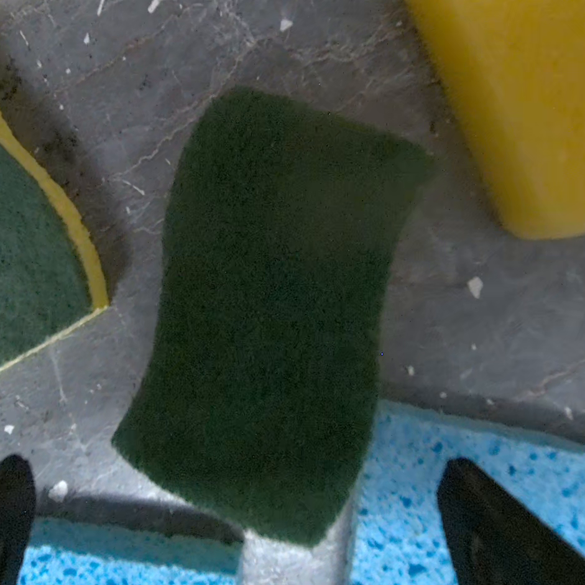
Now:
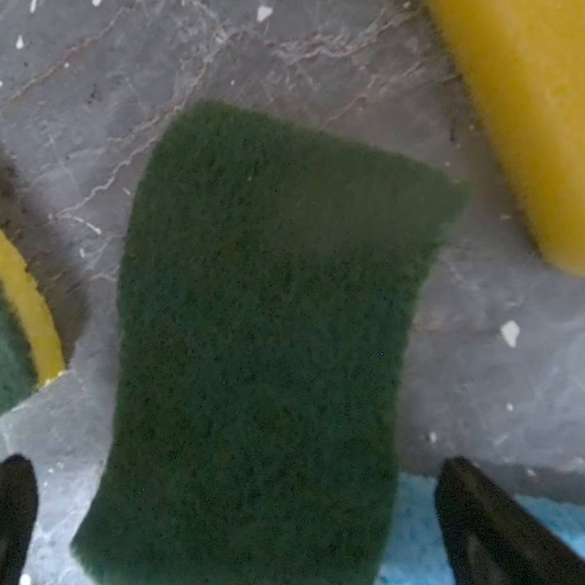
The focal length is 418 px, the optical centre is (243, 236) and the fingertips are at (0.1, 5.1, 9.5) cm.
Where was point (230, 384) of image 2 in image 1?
[250, 302]
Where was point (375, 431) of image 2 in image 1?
[362, 343]
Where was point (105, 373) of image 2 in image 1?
[143, 308]
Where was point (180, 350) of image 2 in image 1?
[212, 275]
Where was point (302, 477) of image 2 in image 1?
[303, 377]
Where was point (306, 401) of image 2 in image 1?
[309, 316]
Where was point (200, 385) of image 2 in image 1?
[226, 303]
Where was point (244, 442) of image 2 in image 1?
[260, 347]
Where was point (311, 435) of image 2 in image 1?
[312, 343]
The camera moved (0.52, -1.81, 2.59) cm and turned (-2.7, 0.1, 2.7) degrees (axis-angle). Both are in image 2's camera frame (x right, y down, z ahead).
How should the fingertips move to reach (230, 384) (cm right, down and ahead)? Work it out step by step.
In image 1: (250, 302)
Lens distortion: small
Without the rotation = (250, 302) rotated by (2.7, -0.1, -2.7) degrees = (252, 282)
Shift in y = 282 − 384 = -102 px
Pixels from centre = 282 − 236 = 46 px
Depth = (focal length × move down − pixels from centre × move ahead) / shift = (418 × (-1.81) − 46 × 2.59) / (-102) = (-756.58 − 119.14) / (-102) = -875.72 / (-102) = 8.6 cm
Right of the camera ≈ -0.3 cm
Down from the camera ≈ 2.8 cm
From the fingertips = (right, down, depth) − fingertips = (-0.3, 2.8, 8.6) − (0.1, 5.1, 9.5) = (-0.4, -2.3, -0.9) cm
Is that point where the fingertips would close? no
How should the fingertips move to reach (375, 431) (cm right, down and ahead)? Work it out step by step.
In image 1: (362, 343)
Lens distortion: small
Without the rotation = (362, 343) rotated by (2.7, -0.1, -2.7) degrees = (364, 317)
Shift in y = 317 − 431 = -114 px
Pixels from centre = 317 − 236 = 81 px
Depth = (focal length × move down − pixels from centre × move ahead) / shift = (418 × (-1.81) − 81 × 2.59) / (-114) = (-756.58 − 209.79) / (-114) = -966.37 / (-114) = 8.5 cm
Right of the camera ≈ 2.7 cm
Down from the camera ≈ 3.7 cm
From the fingertips = (right, down, depth) − fingertips = (2.7, 3.7, 8.5) − (0.1, 5.1, 9.5) = (2.6, -1.4, -1.0) cm
Is that point where the fingertips would close? maybe
